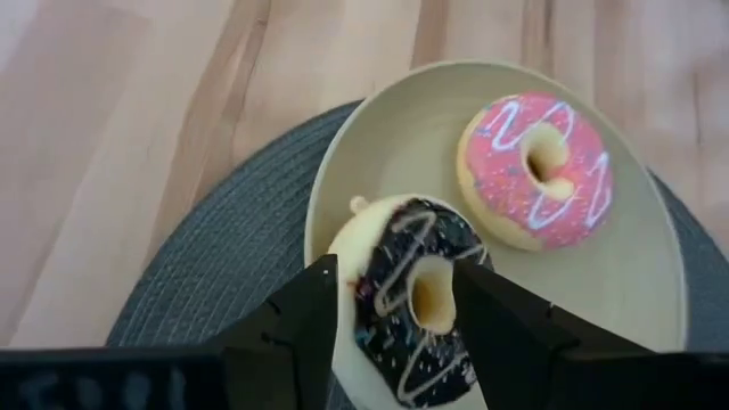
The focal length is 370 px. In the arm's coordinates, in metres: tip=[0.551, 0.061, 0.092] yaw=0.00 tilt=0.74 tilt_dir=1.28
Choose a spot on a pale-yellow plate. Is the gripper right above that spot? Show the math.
Pale-yellow plate: pixel (376, 148)
Spot straight below the gripper: (387, 281)
Offset right in the image ≈ 0.005 m (measured parallel to the ground, though from here the point appears left of the landing spot)
Offset up in the image ≈ 0.066 m
Image right, in the arm's axes = (cos(yaw), sin(yaw)) = (cos(0.00), sin(0.00)) = (1.000, 0.000)
Image up, in the arm's axes = (-sin(yaw), cos(yaw)) = (0.000, 1.000)
Move = offset right × image right + offset up × image up = 0.005 × (1.000, 0.000) + 0.066 × (0.000, 1.000) = (0.005, 0.066) m
Goal = tip + move = (0.551, 0.061) + (0.005, 0.066) = (0.556, 0.127) m
Length of the move = √(0.005² + 0.066²) = 0.066 m
Lined up (within 0.02 m)? 0.066 ≥ 0.02, so no
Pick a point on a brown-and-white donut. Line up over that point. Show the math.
Brown-and-white donut: pixel (416, 302)
Spot straight below the gripper: (387, 281)
Offset right in the image ≈ 0.015 m
Offset up in the image ≈ -0.005 m
Image right, in the arm's axes = (cos(yaw), sin(yaw)) = (cos(0.00), sin(0.00)) = (1.000, 0.000)
Image up, in the arm's axes = (-sin(yaw), cos(yaw)) = (0.000, 1.000)
Move = offset right × image right + offset up × image up = 0.015 × (1.000, 0.000) + (-0.005) × (0.000, 1.000) = (0.015, -0.005) m
Goal = tip + move = (0.551, 0.061) + (0.015, -0.005) = (0.566, 0.056) m
Length of the move = √(0.015² + (-0.005)²) = 0.016 m
Lined up already (within 0.02 m)? 0.016 < 0.02, so yes
